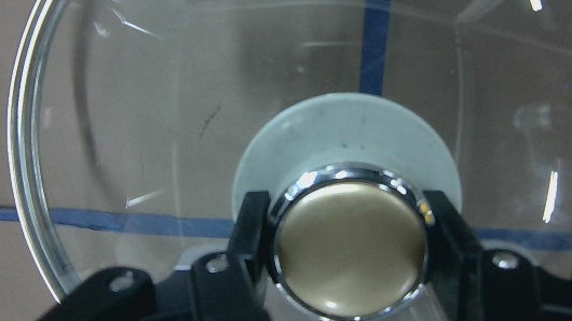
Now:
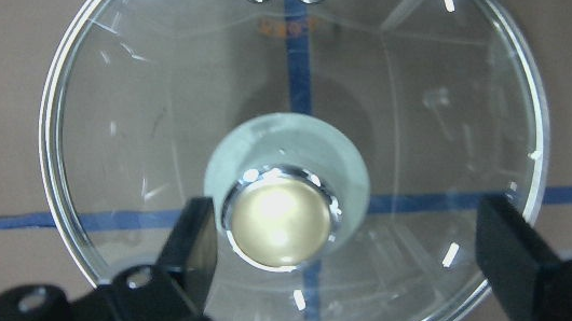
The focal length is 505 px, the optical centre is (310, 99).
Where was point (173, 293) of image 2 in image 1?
on the gripper
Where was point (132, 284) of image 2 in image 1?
on the gripper
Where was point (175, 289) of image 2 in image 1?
on the gripper
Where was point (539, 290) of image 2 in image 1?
on the gripper
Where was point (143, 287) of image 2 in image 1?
on the gripper
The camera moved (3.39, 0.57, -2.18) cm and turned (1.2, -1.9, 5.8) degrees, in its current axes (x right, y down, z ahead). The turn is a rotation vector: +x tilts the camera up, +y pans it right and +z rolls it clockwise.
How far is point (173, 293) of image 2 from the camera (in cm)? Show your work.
In image 1: it moves with the camera, so can't triangulate
Depth ≈ 10.0 cm
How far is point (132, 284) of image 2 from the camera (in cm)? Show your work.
In image 1: it moves with the camera, so can't triangulate
Depth ≈ 10.2 cm
